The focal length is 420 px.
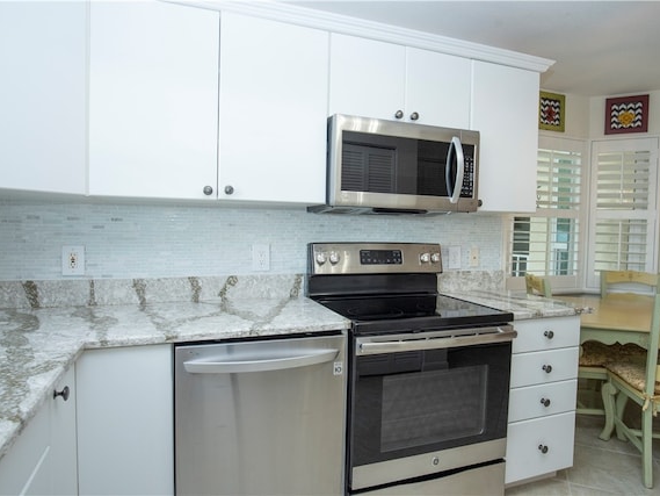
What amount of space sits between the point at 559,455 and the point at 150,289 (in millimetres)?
2045

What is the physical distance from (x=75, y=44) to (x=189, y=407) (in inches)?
49.0

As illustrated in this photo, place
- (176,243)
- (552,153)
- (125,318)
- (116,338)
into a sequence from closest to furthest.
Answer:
(116,338) → (125,318) → (176,243) → (552,153)

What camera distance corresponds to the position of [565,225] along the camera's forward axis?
319 cm

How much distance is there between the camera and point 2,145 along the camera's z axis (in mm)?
1255

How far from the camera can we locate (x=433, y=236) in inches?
93.1

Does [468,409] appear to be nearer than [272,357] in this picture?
No

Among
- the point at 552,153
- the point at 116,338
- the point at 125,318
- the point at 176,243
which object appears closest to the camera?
the point at 116,338

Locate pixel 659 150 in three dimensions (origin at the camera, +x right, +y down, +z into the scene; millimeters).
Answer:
(2420, -715, 3108)

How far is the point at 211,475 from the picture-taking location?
4.62ft

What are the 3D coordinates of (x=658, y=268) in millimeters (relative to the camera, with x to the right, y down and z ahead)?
(2438, 156, 3143)

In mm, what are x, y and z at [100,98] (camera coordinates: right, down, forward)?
(-799, -520, 1479)

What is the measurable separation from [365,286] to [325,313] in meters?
0.46

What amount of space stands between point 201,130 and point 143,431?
1.07 meters

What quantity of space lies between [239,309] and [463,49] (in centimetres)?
157

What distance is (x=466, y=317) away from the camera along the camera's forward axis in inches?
66.9

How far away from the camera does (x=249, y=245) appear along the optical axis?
79.3 inches

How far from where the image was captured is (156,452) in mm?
1368

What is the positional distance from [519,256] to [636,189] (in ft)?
3.58

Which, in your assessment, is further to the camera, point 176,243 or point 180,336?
point 176,243

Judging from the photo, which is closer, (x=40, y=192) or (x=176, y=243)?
(x=40, y=192)

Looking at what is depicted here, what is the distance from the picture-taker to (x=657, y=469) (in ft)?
7.22

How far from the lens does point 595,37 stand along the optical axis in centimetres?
216
